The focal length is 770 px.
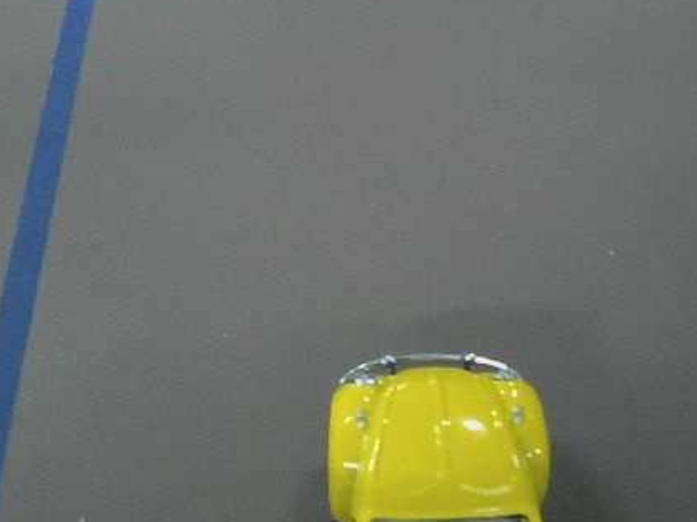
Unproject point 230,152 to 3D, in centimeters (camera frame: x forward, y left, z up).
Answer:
(26.2, 3.9, 3.6)

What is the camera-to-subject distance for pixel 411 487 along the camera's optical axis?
14.1cm

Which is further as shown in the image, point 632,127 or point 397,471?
point 632,127

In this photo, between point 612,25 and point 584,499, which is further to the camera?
point 612,25

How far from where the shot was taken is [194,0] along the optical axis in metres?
0.303

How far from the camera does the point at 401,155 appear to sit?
0.256m

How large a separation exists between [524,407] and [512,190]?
102 millimetres

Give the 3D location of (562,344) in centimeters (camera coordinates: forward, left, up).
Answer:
(21.6, -6.1, -2.4)

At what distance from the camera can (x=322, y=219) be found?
0.245 metres

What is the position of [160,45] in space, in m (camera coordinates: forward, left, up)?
(0.291, 0.069, 0.080)

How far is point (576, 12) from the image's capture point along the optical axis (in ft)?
0.941

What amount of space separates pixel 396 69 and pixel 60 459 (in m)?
0.167

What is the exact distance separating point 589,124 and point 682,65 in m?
0.046

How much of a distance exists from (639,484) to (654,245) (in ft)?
0.243

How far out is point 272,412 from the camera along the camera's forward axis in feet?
0.698

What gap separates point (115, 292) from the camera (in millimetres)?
236

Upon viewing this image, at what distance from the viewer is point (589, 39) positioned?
279 millimetres

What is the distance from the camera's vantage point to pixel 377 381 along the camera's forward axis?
16.4 cm

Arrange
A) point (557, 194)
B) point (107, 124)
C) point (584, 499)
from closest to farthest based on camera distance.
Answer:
point (584, 499), point (557, 194), point (107, 124)

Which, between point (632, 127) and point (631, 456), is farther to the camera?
point (632, 127)

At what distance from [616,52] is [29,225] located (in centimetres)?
20.9

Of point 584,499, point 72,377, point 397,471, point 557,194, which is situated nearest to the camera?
point 397,471
